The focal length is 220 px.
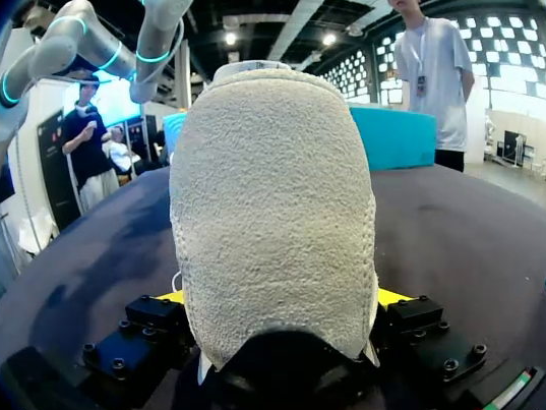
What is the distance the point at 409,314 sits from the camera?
0.060 m

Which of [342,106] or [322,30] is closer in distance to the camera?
[342,106]

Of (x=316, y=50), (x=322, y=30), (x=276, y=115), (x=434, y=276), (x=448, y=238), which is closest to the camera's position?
(x=276, y=115)

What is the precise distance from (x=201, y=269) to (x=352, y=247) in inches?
1.87

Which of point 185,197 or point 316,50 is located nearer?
point 185,197

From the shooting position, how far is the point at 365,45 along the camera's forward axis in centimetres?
467.1

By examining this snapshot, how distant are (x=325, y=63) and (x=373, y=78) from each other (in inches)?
73.10

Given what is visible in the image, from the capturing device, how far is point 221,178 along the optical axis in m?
0.062

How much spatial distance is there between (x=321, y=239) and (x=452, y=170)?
583 millimetres

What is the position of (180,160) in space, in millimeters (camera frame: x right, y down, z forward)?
(-31, -15, 66)

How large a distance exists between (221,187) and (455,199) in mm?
354

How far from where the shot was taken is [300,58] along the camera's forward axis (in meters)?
5.999

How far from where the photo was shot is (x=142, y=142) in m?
3.746

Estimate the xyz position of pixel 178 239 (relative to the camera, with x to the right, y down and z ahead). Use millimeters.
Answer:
(-32, 12, 67)

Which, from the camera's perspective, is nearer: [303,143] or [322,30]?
[303,143]

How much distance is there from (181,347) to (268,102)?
97 millimetres

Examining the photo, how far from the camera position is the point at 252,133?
0.062 meters

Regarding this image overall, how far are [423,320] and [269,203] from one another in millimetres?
72

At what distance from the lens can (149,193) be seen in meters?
0.450

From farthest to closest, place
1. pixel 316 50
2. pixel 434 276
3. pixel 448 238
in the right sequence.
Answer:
pixel 316 50
pixel 448 238
pixel 434 276

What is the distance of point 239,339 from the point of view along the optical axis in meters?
0.057

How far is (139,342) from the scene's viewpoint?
5.1cm

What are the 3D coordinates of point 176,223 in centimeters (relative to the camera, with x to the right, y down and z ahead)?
(-3.3, 0.6, 6.7)
